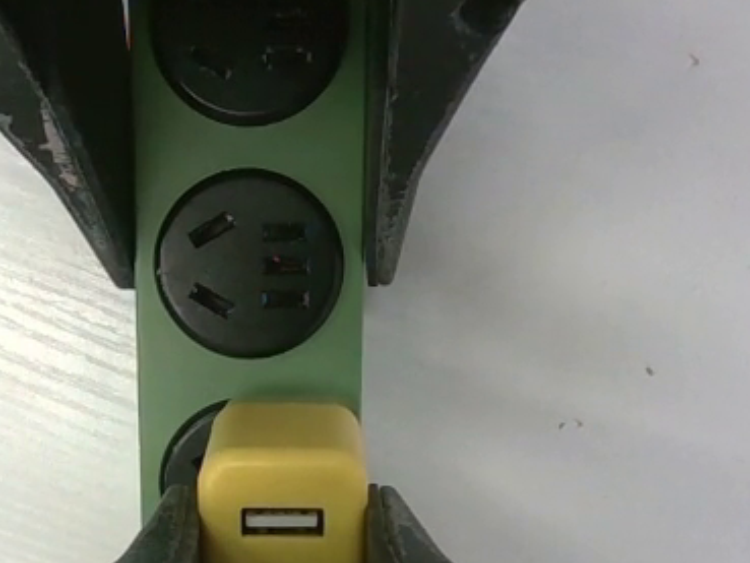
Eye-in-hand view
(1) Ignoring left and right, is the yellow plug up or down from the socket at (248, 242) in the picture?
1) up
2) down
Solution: 2
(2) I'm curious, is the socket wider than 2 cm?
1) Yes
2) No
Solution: 1
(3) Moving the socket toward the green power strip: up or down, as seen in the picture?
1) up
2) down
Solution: 1
